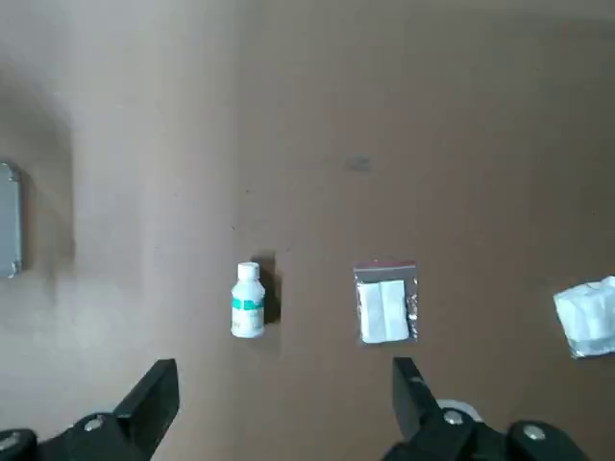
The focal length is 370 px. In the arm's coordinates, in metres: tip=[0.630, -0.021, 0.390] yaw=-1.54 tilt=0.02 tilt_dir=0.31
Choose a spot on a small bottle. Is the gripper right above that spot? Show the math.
Small bottle: pixel (248, 292)
Spot straight below the gripper: (305, 245)
Error right in the image ≈ -0.078 m
Error up in the image ≈ -0.060 m
Image right, in the arm's axes = (cos(yaw), sin(yaw)) = (cos(-1.54), sin(-1.54)) = (0.031, -1.000)
Image up, in the arm's axes = (-sin(yaw), cos(yaw)) = (1.000, 0.031)
Move = error right · image right + error up · image up = -0.078 · (0.031, -1.000) + (-0.060) · (1.000, 0.031) = (-0.062, 0.076) m
New position = tip + move = (0.630, -0.021) + (-0.062, 0.076) = (0.568, 0.055) m
Distance to move = √((-0.062)² + 0.076²) = 0.098 m
Lined up (within 0.02 m)? 0.098 ≥ 0.02, so no
